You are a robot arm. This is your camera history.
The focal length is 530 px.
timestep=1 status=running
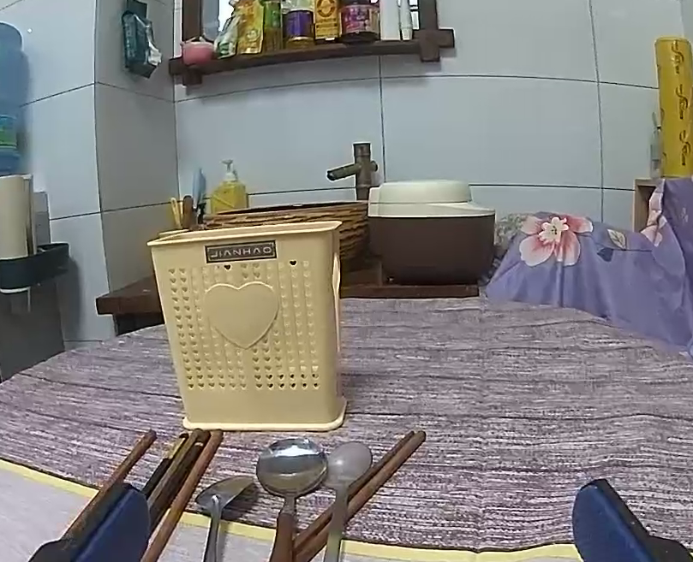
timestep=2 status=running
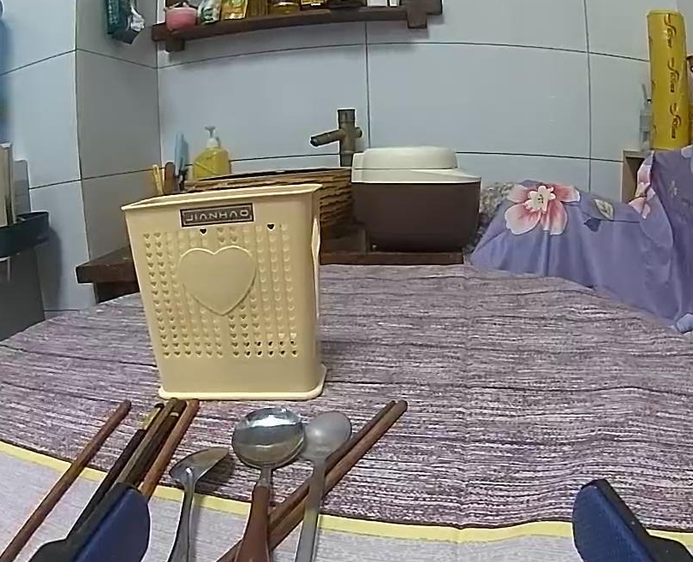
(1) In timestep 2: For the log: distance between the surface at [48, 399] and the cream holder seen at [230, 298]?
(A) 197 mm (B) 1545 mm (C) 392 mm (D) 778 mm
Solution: A
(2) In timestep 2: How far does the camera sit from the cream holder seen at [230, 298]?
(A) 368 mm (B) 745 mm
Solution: A
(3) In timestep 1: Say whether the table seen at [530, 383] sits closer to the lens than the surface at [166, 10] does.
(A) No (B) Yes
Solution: B
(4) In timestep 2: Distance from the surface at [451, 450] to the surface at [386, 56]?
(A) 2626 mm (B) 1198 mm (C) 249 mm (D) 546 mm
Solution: B
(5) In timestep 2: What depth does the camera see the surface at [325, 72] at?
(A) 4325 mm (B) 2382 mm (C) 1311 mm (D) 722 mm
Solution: C
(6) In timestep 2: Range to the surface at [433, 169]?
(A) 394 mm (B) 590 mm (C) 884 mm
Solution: C
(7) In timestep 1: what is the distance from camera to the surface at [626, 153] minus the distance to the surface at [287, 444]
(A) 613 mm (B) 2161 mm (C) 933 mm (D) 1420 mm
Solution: C
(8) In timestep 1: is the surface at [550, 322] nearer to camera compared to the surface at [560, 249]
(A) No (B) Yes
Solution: B
